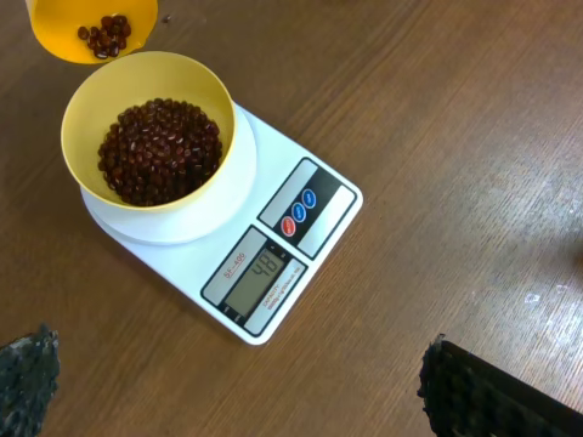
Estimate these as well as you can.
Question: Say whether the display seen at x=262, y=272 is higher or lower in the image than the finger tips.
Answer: Higher.

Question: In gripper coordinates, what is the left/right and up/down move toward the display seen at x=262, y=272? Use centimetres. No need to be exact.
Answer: right 1, down 10

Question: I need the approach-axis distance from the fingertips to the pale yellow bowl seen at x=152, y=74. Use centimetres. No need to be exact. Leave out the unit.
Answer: 25

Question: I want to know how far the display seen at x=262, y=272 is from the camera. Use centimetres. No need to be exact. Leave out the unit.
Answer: 31

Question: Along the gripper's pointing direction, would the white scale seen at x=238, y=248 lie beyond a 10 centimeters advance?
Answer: Yes.

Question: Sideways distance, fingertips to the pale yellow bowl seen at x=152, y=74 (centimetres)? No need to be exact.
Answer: left 7

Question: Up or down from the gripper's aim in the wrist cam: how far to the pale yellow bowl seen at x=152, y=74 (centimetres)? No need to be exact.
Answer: up 4

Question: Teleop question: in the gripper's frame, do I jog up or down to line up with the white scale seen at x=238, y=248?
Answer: down

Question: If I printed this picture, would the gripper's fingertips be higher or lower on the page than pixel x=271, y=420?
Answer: Higher.

